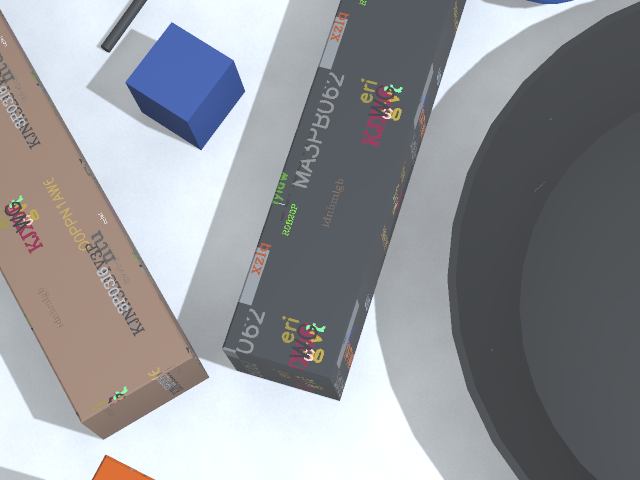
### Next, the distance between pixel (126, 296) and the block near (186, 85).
The 3D distance between pixel (126, 296) and the block near (186, 85) comes to 9.0 centimeters.

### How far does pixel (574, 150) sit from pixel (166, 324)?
In the real scene, pixel (166, 324) and pixel (574, 150) are separated by 17.5 centimeters, point to point.

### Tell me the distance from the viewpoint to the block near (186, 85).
The block near (186, 85) lies at roughly 60.0 centimeters from the camera.

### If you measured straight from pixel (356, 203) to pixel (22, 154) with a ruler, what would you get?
Pixel (22, 154) lies at a distance from pixel (356, 203) of about 13.3 centimeters.

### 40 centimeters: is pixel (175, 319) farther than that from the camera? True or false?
true

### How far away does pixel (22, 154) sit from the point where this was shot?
Pixel (22, 154) sits 59.2 centimeters from the camera.

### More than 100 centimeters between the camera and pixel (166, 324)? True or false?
false

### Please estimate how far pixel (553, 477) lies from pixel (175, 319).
Taking depth into account, pixel (553, 477) and pixel (175, 319) are 15.9 centimeters apart.

